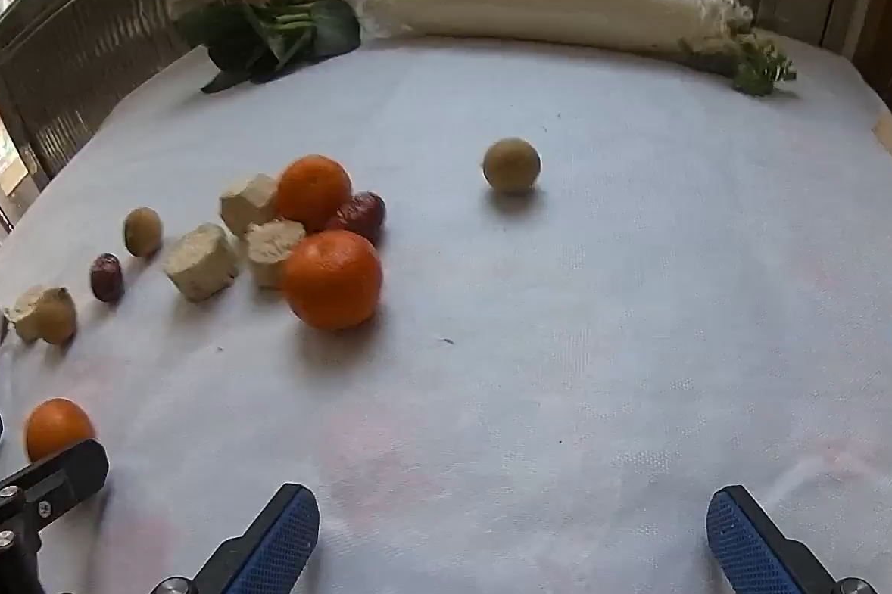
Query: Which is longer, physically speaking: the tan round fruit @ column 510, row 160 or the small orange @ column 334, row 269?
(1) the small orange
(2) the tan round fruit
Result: (1) the small orange
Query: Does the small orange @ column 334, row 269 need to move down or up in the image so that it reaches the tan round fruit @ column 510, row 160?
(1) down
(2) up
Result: (2) up
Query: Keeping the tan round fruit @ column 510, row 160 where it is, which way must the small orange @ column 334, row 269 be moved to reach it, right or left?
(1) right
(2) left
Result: (1) right
